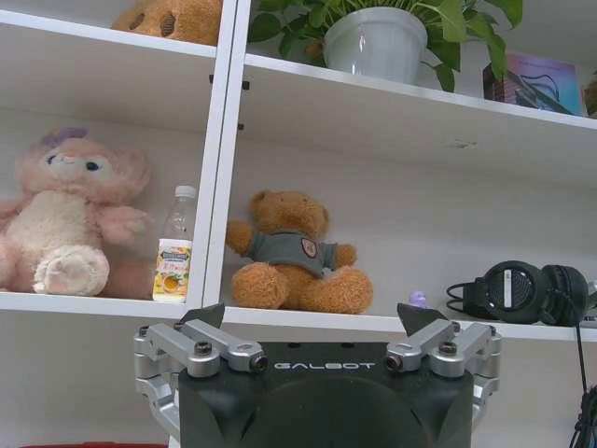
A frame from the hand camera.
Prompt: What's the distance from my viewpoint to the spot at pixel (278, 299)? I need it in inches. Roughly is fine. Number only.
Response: 19

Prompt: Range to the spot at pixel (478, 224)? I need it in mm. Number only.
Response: 802

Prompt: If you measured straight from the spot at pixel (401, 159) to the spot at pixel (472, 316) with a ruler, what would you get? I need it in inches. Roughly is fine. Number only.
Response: 13

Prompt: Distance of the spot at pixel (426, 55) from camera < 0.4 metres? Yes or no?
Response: no

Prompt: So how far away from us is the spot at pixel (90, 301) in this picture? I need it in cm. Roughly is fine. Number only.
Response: 41

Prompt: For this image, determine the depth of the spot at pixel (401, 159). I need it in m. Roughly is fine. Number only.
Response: 0.77

